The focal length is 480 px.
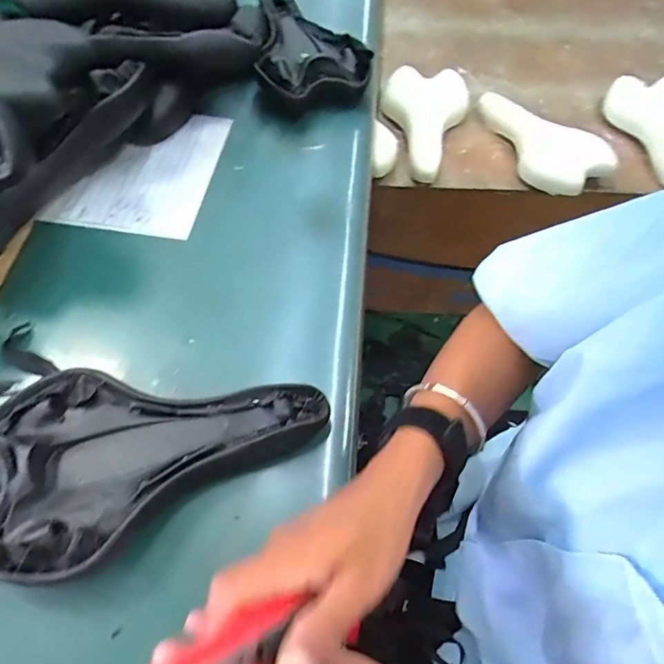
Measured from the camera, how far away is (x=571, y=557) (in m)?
0.283

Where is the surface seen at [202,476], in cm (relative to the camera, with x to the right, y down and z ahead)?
(-10.5, 11.8, 38.7)

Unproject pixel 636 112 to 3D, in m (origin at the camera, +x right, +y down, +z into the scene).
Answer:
(0.573, -0.414, 0.896)

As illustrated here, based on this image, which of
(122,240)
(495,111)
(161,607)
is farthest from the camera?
(495,111)

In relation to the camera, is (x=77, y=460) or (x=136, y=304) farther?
(x=136, y=304)

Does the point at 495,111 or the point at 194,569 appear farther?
the point at 495,111

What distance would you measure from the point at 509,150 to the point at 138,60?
0.634m

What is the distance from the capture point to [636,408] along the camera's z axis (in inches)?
9.20

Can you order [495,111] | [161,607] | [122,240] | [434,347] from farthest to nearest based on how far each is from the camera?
[434,347] > [495,111] > [122,240] > [161,607]

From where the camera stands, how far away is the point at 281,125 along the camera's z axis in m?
0.648

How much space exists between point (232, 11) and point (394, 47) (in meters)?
0.607

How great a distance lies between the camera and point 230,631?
223 millimetres

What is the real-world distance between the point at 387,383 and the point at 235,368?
0.710 metres

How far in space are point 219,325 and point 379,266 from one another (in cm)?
64.8

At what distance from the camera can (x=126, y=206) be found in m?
0.542

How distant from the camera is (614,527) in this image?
0.258 meters

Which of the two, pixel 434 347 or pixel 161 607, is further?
pixel 434 347

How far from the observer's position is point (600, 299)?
10.18 inches

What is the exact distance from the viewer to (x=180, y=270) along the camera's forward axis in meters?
0.543

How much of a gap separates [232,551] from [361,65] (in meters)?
0.600

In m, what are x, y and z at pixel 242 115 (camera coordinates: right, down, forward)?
(-0.118, -0.286, 0.629)

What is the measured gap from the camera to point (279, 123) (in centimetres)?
64.7

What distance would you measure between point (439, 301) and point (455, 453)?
1.022 metres
